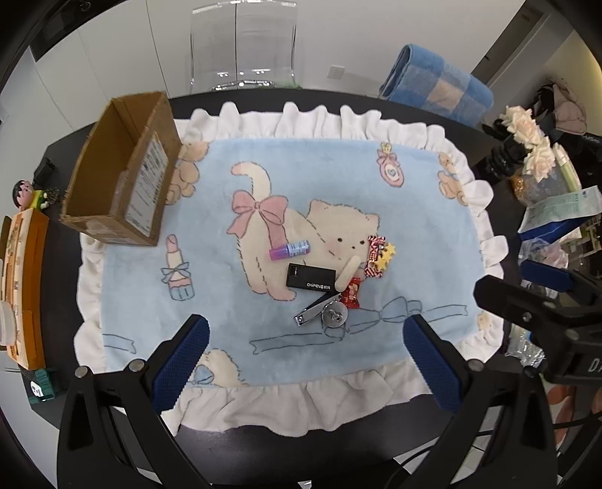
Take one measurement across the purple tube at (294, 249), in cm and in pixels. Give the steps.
True size ≈ 5.7 cm
Opposite edges: (269, 254), (310, 246)
Size in the image = √((310 − 269)² + (254 − 246)²) = 42 px
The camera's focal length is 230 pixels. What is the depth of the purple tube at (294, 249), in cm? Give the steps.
Depth = focal length × true size ÷ size in the image = 230 × 5.7 ÷ 42 = 31.2 cm
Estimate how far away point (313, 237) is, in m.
0.342
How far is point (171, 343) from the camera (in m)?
0.080
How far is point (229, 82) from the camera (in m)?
0.793
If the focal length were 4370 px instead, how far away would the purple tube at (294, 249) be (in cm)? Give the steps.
Depth = focal length × true size ÷ size in the image = 4370 × 5.7 ÷ 42 = 593.1 cm
